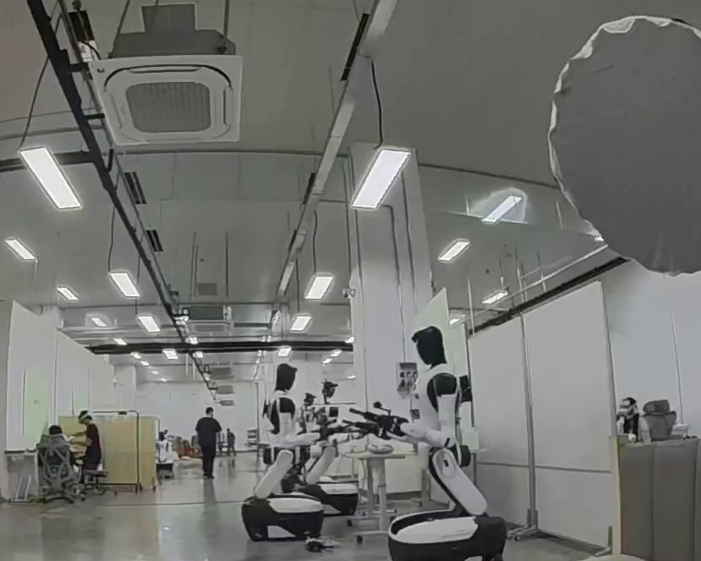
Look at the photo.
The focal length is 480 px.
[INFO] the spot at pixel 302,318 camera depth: 29.3 ft.
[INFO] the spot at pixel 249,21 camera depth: 16.2 ft.
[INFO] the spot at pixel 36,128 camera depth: 17.9 ft.
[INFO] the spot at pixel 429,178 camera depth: 27.1 ft.
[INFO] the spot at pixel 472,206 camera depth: 29.0 ft.
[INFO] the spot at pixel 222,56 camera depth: 9.7 ft.
